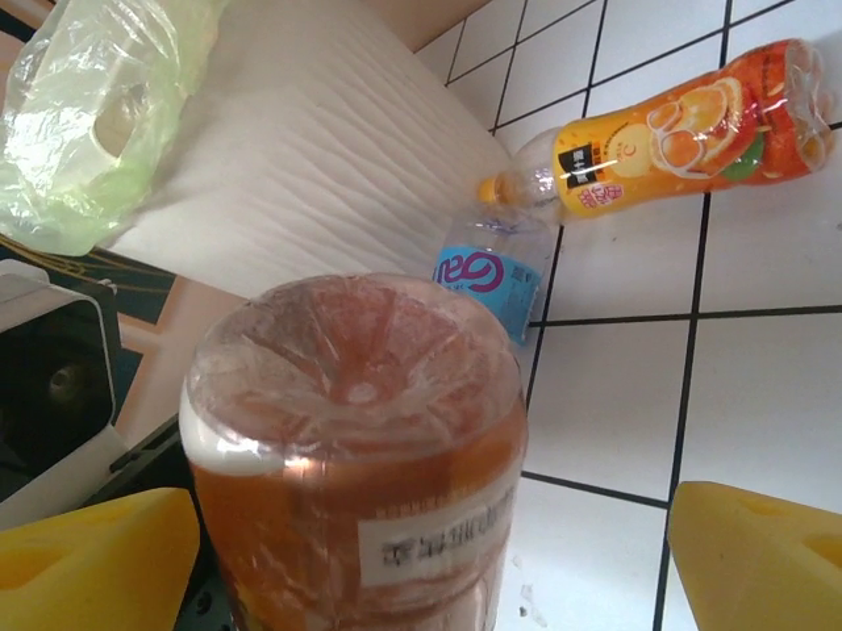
Question: Relative to the claw's center line in the wrist camera, how far up or down is the orange bottle at (743,124)?
Answer: up by 4.8 cm

Question: Does the blue-capped bottle at (495,255) lie left or right of the jaws?
Answer: right

Question: need to line the fingers up with the orange bottle at (743,124), which way, left or right?
Answer: right

Question: Along the tool's pointing axis, how far past the tip is the blue-capped bottle at (495,255)?
Answer: 24.0 cm

